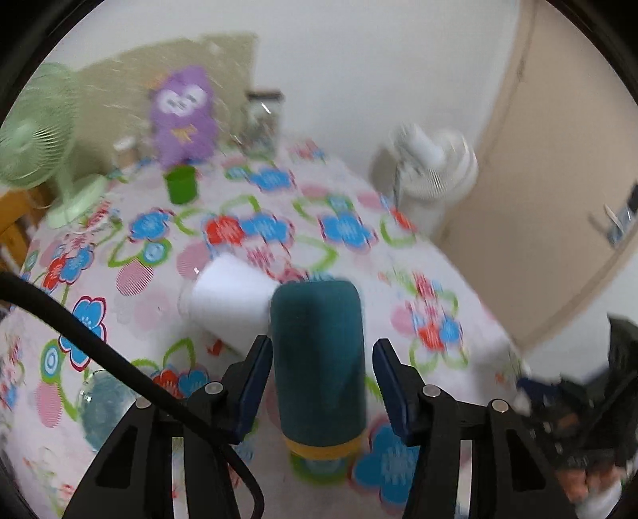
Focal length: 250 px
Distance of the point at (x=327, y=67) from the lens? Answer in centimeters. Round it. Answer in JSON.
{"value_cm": 46}
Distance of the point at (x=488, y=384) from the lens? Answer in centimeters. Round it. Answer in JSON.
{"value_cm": 22}
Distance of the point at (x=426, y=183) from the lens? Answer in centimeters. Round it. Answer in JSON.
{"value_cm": 67}
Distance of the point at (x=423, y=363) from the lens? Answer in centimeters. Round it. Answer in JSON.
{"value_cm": 23}
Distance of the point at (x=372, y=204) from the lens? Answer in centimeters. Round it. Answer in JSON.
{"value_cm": 40}
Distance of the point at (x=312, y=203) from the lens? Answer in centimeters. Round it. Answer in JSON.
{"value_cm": 37}
